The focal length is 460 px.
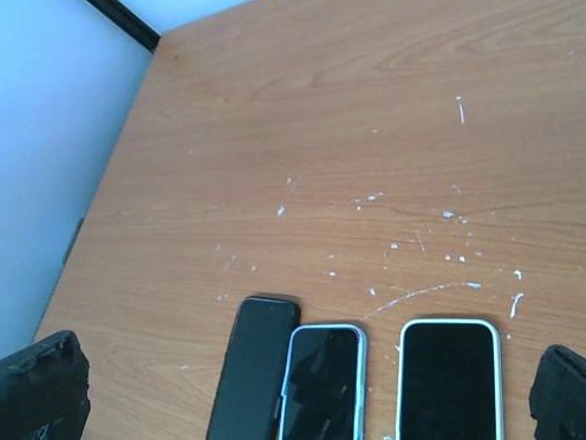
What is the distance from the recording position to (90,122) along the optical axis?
866 millimetres

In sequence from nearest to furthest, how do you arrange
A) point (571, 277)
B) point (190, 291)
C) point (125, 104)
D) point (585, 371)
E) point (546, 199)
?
point (585, 371), point (571, 277), point (546, 199), point (190, 291), point (125, 104)

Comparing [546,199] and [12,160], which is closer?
[546,199]

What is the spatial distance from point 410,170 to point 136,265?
1.316ft

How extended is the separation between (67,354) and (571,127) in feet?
1.330

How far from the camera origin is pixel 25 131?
2.551 feet

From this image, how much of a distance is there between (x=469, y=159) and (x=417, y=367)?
0.189m

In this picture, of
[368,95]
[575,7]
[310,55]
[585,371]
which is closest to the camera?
[585,371]

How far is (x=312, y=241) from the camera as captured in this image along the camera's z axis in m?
0.483

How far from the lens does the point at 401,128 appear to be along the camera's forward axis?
47.3 cm

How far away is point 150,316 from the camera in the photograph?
1.919 feet

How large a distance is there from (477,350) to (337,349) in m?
0.119

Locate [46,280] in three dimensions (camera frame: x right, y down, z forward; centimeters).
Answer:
(-42.8, 10.5, 81.5)

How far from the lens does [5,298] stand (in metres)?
0.765

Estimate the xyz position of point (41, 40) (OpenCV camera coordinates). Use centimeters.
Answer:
(-43.4, -30.9, 79.0)

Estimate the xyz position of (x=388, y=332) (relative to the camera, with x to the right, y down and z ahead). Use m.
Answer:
(0.082, 0.096, 0.398)

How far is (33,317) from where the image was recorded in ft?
2.626

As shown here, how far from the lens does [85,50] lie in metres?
0.851

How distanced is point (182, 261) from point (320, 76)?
292 mm

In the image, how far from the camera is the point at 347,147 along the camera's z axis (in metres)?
0.505

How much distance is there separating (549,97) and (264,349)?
348 millimetres

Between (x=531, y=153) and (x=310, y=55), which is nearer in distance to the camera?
(x=531, y=153)

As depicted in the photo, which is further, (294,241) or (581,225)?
(294,241)
